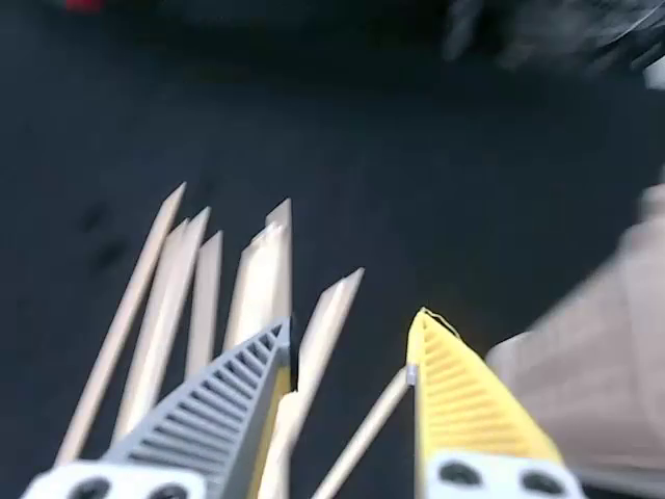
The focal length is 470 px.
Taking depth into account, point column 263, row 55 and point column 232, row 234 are 15.7 cm apart.
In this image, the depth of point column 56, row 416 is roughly 27.1 cm.
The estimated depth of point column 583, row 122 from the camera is 34.8 cm.
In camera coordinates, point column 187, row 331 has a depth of 28.7 cm.
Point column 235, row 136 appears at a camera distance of 34.6 cm.
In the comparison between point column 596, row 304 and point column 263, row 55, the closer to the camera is point column 596, row 304.
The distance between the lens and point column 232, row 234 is 31.3 cm.
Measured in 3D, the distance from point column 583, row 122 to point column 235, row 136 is 25.6 cm.
